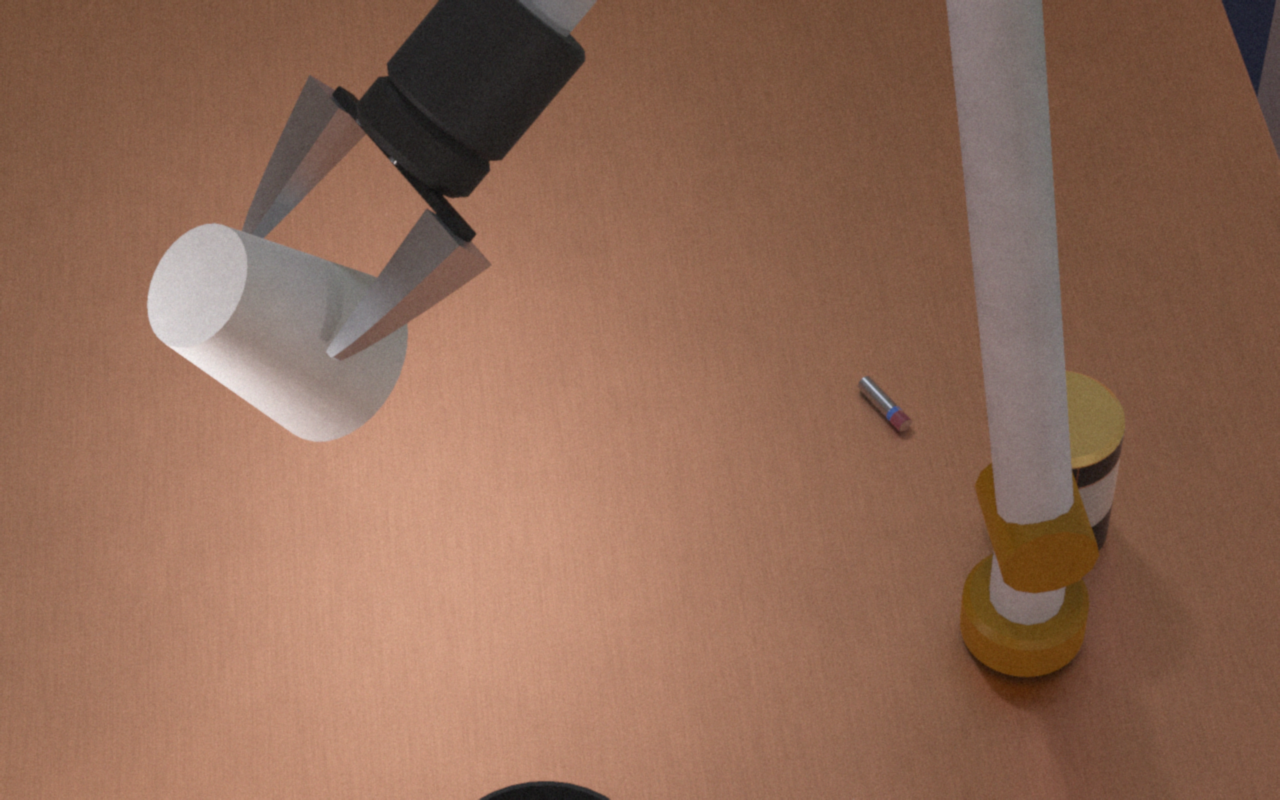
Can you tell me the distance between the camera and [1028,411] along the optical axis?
4.859 ft

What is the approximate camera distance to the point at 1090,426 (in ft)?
5.357

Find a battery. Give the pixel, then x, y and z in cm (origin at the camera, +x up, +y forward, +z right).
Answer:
(884, 403), at (-0.2, 177.8, 15.4)

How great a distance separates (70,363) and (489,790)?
1.426 feet

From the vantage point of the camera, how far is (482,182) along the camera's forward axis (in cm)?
192.5

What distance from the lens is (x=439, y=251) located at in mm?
1289

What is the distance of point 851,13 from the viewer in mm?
2022

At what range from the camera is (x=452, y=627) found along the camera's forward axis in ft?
5.542

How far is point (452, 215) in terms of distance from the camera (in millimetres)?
1300

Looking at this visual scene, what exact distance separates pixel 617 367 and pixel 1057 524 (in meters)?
0.368

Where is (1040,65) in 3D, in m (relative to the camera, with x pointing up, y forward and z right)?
(0.154, 1.296, 0.185)

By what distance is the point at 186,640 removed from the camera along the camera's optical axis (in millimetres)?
1689

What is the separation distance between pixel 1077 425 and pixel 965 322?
0.213 m

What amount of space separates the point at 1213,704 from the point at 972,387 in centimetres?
27.2

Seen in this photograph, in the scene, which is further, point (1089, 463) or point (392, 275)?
point (1089, 463)

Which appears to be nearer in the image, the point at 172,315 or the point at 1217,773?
the point at 172,315

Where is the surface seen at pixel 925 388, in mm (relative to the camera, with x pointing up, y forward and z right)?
(7, 1798, 182)

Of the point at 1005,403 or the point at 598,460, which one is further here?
the point at 598,460
